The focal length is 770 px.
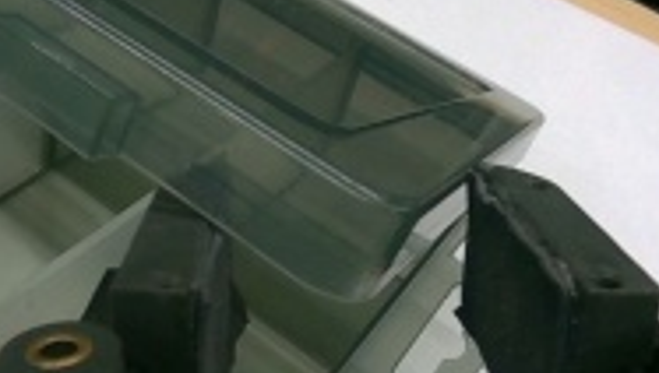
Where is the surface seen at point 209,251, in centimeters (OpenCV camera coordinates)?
(-1.3, 0.7, 8.1)

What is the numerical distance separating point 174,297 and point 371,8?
0.252m

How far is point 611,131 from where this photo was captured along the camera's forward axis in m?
0.288

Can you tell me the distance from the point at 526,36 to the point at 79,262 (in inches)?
9.72

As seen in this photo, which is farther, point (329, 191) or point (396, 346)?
point (396, 346)

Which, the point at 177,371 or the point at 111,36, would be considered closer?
the point at 177,371

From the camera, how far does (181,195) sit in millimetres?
94

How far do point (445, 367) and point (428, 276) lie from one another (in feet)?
0.062

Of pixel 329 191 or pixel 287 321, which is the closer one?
pixel 329 191

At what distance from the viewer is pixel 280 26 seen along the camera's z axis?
21.1 centimetres

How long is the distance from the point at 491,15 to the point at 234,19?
0.499ft

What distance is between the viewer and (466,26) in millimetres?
316

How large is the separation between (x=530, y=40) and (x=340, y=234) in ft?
0.841

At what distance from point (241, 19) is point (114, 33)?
11.8 centimetres

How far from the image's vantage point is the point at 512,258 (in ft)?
0.291

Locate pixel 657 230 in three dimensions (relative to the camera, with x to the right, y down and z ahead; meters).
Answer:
(0.106, 0.014, 0.254)

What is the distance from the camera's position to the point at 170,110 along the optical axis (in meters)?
0.094

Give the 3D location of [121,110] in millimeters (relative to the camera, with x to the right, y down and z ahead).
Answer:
(-27, -10, 98)

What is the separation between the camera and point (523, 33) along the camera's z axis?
325mm

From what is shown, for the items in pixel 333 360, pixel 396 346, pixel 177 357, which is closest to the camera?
pixel 177 357

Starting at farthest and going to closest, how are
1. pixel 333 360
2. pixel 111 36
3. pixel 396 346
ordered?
pixel 333 360
pixel 396 346
pixel 111 36

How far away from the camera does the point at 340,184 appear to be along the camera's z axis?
0.088m

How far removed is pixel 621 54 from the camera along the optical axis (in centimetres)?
33.4
